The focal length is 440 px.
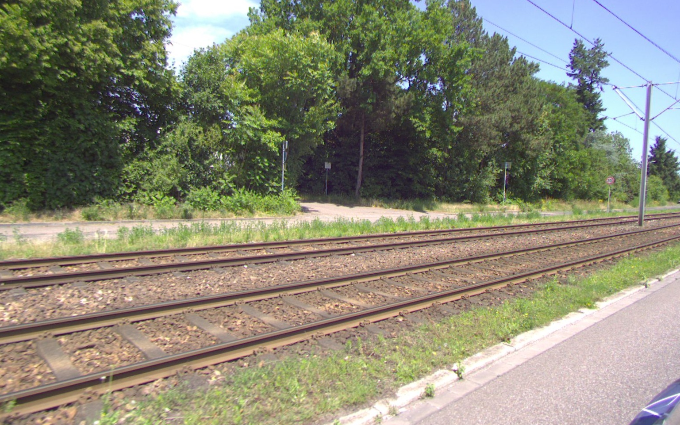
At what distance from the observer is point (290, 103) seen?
21.2m

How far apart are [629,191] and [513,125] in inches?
1595

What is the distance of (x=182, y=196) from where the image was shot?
1793 cm

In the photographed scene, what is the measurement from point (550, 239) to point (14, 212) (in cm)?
1725

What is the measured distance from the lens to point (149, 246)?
9050 millimetres

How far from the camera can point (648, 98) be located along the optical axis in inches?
946

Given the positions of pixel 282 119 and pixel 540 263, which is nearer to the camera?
pixel 540 263

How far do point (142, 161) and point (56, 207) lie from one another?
11.2ft

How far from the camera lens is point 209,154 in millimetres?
21244

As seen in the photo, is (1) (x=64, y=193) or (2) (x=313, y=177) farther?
(2) (x=313, y=177)

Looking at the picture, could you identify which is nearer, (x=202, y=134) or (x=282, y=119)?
(x=202, y=134)

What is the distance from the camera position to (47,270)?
22.1 ft

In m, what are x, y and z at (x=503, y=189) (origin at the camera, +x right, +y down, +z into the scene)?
(13.93, -1.90, 38.92)

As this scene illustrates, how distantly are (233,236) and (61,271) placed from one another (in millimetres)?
4557

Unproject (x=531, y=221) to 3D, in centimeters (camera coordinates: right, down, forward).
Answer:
(936, 39, 2255)

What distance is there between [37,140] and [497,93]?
3296cm

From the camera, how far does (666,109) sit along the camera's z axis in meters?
23.7

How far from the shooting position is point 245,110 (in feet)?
67.1

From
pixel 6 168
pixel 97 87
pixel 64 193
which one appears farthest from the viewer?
pixel 97 87

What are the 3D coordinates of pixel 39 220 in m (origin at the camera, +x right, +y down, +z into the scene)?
(-9.51, 0.28, 13.16)

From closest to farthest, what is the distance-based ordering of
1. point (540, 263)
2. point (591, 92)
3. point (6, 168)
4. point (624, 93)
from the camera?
point (540, 263), point (6, 168), point (624, 93), point (591, 92)

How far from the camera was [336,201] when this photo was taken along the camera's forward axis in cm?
3115

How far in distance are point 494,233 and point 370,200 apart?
55.9 ft
